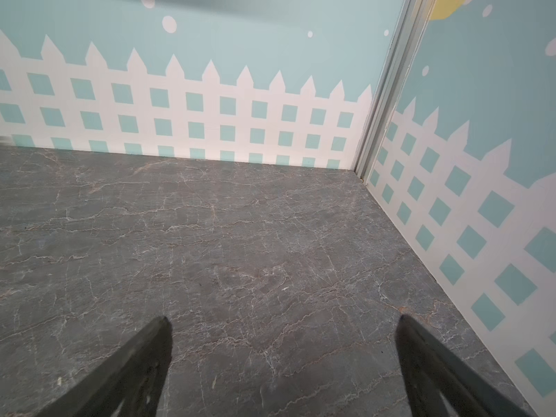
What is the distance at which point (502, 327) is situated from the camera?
0.866 feet

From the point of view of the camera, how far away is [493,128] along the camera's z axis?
0.268m

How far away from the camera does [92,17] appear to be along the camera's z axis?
1.148 feet

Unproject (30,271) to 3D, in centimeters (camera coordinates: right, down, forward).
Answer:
(-23.7, 5.6, 23.1)

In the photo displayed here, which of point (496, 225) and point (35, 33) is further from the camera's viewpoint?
point (35, 33)

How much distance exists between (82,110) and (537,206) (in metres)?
0.656

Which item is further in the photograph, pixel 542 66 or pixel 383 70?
pixel 383 70

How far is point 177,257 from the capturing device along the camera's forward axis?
26.7cm

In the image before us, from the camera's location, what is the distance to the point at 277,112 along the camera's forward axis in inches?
18.15

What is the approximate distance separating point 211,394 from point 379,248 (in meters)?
0.252

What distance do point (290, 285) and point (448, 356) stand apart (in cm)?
19.5

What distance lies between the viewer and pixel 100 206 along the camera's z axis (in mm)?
312

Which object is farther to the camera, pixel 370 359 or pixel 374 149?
pixel 374 149

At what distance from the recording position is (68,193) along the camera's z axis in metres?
0.324

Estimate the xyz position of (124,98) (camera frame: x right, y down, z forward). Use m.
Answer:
(-0.273, -0.184, 0.415)

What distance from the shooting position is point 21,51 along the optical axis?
1.191 ft

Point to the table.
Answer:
(244, 235)

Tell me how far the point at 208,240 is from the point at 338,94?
0.363 metres
